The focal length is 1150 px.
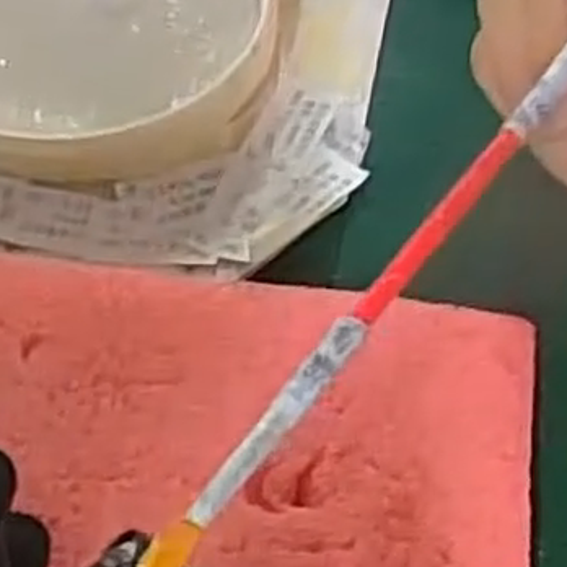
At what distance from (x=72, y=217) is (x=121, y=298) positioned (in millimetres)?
42

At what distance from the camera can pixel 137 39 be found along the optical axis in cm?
37.2

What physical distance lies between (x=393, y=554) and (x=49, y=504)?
0.084 metres

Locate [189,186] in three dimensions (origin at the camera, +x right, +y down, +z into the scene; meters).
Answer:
(-0.028, -0.029, 0.348)

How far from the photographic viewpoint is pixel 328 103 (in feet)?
1.200

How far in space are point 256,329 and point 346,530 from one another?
6.2 centimetres

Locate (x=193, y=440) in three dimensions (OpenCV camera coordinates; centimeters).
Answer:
(-2.3, 3.9, 29.0)

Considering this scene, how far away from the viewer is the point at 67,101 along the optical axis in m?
0.358

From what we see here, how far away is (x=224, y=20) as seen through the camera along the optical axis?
36.7 centimetres

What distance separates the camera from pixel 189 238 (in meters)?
0.337

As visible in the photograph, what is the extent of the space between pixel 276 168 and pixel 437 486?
0.118 metres

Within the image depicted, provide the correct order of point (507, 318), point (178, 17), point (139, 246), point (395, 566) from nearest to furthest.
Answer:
point (395, 566) → point (507, 318) → point (139, 246) → point (178, 17)

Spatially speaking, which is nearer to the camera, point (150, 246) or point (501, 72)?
point (501, 72)

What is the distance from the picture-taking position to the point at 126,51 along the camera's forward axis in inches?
14.57

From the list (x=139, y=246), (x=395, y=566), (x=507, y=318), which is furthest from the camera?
(x=139, y=246)

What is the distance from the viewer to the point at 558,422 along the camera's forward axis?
314mm

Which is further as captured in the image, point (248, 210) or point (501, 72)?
point (248, 210)

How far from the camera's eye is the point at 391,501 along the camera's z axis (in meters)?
0.277

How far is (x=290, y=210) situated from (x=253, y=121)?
3.6 cm

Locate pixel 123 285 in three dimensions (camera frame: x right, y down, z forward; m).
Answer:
(-0.044, 0.001, 0.317)

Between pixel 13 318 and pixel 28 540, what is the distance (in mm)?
64

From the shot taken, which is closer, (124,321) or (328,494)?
(328,494)

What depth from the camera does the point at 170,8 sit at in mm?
374
